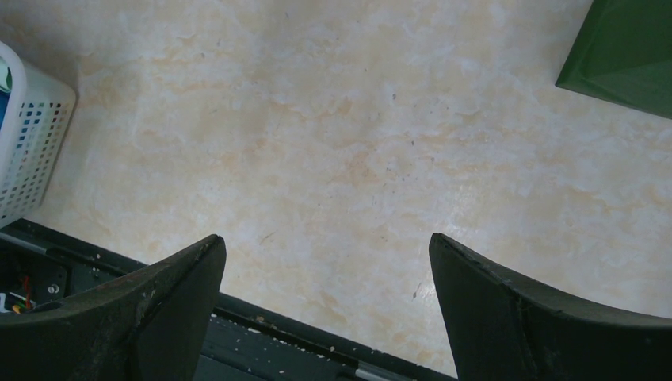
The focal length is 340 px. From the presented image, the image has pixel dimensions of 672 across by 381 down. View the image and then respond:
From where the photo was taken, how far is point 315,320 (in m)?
0.44

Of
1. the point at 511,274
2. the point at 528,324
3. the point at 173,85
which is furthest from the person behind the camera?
the point at 173,85

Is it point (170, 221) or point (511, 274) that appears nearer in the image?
point (511, 274)

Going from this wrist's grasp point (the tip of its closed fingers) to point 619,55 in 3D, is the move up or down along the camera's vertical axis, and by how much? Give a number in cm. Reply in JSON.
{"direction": "up", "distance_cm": 12.3}

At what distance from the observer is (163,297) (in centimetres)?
9.4

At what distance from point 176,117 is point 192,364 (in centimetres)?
39.3

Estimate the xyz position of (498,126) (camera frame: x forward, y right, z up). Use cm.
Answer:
(37.5, 17.8, 7.3)

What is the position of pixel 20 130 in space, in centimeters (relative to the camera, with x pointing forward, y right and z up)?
(38.1, -35.6, 7.0)

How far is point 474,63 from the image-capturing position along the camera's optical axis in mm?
371

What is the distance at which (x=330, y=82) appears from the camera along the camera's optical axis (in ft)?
1.31

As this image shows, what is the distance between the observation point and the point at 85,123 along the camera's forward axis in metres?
0.46

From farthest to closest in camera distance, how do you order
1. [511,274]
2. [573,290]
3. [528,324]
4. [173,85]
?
1. [173,85]
2. [573,290]
3. [511,274]
4. [528,324]

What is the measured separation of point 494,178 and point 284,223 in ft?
0.83

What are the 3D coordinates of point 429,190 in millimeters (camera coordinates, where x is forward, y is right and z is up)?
(396, 107, 3)

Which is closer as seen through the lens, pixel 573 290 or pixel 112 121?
pixel 573 290

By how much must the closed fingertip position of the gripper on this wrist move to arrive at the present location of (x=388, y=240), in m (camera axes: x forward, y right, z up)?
(0.264, 0.067, -0.037)

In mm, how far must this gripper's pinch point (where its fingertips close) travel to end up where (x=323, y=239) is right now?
280

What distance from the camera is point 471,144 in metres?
0.38

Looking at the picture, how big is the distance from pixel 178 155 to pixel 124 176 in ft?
0.30

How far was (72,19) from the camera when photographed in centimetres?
44.7

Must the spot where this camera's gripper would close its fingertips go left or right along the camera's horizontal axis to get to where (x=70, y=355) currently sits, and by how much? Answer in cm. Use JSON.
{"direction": "left", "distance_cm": 4.4}

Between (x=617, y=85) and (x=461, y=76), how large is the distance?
0.457ft

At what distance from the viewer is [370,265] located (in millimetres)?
420

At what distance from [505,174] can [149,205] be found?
17.80 inches

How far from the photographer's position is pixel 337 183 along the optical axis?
0.41 metres

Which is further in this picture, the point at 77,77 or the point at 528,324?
the point at 77,77
